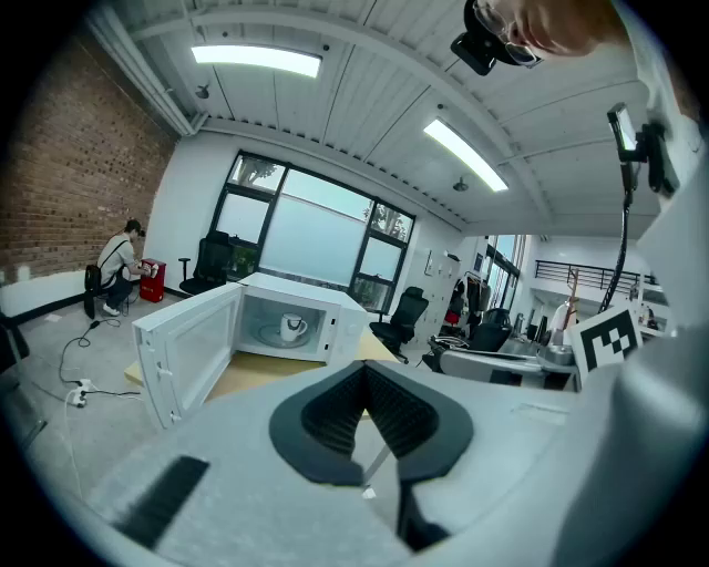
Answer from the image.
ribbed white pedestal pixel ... Not in frame.
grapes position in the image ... Grapes not found.
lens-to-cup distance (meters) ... 0.60
